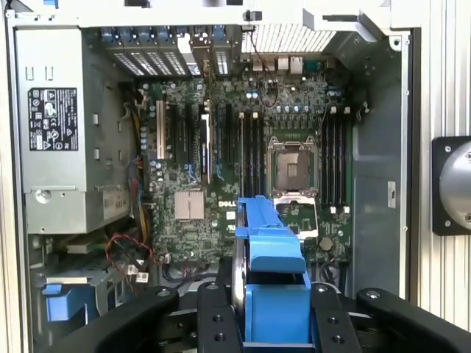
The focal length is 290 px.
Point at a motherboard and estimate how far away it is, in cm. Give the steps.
Position in the image: (228, 139)
Opposite edges: (144, 169), (351, 161)
Size in pixels = sqrt((351 - 144)^2 + (169 - 161)^2) = 207 px
Real size ≈ 31.4 cm
Depth = focal length * real size / size in pixels = 290 * 31.4 / 207 = 44.0 cm
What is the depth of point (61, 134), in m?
0.293
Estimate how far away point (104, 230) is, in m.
0.400
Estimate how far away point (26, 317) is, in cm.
30.2
